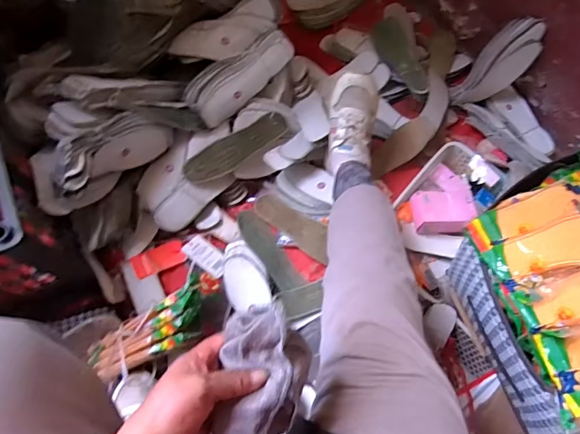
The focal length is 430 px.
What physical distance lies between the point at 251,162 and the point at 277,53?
228mm

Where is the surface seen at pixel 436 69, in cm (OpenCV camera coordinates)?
(36.7, -36.5, 101.7)

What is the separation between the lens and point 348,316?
1.629ft

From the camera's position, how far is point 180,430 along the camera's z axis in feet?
1.111

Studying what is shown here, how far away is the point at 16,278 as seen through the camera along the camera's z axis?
703 millimetres

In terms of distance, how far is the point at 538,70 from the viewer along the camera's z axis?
0.888 metres

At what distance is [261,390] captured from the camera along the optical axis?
37.4 cm

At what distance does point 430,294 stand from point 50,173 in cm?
65.7

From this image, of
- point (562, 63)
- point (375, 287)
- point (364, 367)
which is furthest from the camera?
point (562, 63)

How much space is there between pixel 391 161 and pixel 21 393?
0.738 metres

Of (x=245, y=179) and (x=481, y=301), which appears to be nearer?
(x=481, y=301)

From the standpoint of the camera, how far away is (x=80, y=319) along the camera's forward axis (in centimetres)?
80.4

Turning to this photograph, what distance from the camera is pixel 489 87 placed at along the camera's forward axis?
913 mm

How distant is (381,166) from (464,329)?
1.282 feet

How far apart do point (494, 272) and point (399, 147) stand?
0.466 meters

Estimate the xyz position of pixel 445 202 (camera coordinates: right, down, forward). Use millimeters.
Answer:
(287, -25, 741)

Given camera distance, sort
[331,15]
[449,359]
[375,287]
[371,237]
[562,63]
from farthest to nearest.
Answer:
[331,15], [562,63], [449,359], [371,237], [375,287]

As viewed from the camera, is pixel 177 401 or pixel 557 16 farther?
pixel 557 16

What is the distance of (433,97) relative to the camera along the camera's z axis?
90.4 centimetres

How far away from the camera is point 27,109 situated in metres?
0.772

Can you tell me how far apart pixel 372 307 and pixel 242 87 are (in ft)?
1.885

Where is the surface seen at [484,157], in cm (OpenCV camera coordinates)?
(39.5, -12.0, 81.2)

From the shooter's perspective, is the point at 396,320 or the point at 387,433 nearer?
the point at 387,433
